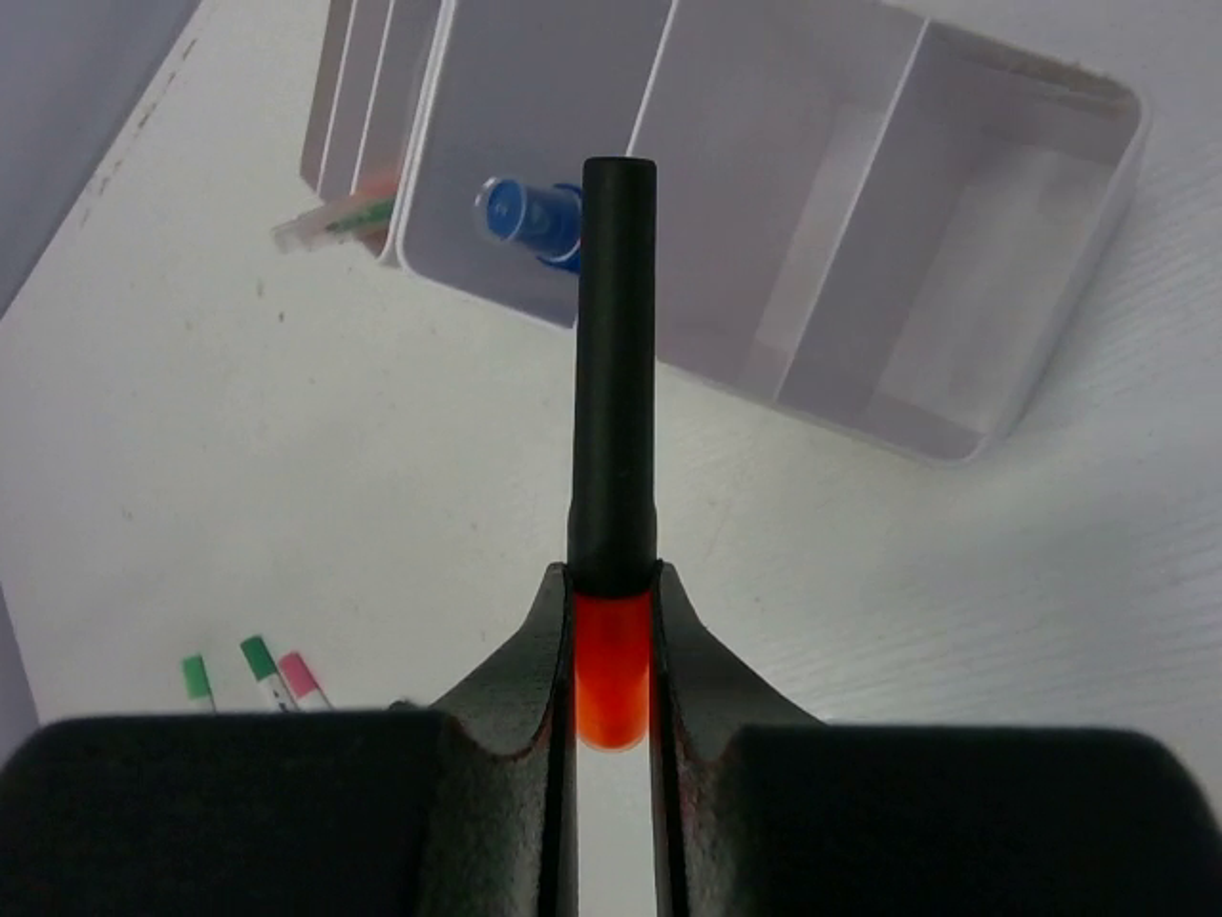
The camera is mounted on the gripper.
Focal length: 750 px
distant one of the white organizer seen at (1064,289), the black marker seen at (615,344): white organizer
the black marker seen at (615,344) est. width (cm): 1.3
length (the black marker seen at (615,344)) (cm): 10.1
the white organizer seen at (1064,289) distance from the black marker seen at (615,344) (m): 0.161
